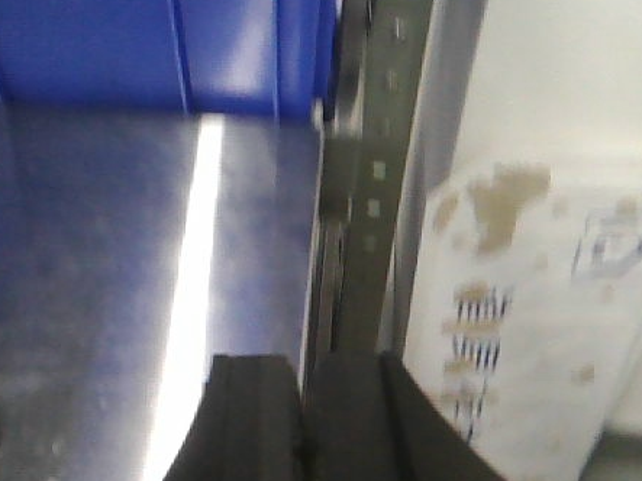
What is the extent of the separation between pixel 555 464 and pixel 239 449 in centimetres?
111.2

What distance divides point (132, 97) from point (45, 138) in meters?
0.072

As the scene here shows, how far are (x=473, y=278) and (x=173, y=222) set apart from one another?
1.679ft

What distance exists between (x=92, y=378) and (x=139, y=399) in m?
0.027

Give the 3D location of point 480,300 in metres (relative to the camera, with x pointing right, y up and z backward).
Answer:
(0.193, -0.073, -0.881)

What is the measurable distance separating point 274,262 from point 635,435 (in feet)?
3.000

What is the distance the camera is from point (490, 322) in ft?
2.964

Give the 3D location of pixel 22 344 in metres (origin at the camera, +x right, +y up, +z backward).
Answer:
(-0.146, -0.051, -0.352)

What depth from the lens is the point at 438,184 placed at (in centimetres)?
84.4

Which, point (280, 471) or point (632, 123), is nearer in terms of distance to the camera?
point (280, 471)

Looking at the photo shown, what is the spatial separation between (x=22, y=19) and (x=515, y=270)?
1.966 ft

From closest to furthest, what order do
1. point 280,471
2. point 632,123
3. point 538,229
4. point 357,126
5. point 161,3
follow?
point 280,471
point 161,3
point 357,126
point 632,123
point 538,229

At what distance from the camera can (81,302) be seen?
37.4 centimetres

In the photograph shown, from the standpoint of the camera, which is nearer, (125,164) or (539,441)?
(125,164)

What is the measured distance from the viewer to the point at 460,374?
3.159 ft

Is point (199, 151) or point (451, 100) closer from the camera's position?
point (199, 151)

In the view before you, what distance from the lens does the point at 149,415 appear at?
327 mm

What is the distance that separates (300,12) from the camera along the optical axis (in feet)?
1.527

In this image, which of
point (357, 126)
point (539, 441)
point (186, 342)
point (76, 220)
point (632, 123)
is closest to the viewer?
point (186, 342)

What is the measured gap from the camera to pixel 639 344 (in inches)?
37.17

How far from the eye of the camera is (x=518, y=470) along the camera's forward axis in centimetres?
110.3

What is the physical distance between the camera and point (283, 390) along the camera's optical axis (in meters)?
0.103

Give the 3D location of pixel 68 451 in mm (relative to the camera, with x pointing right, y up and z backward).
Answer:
(-108, -90, -311)
